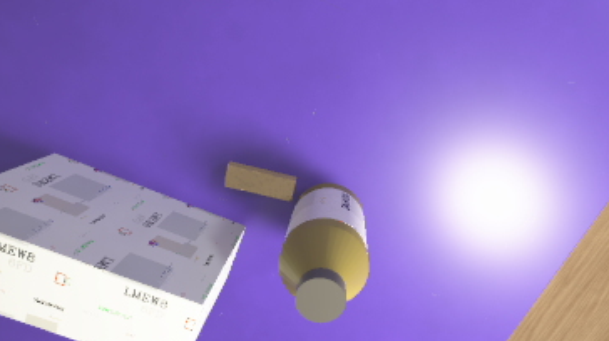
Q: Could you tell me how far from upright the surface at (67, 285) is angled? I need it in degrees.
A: 90°
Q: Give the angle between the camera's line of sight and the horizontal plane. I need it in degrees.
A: 75°
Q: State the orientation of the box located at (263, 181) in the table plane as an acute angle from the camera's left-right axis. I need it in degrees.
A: 12°
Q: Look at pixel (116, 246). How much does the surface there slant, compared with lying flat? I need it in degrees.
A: 90°
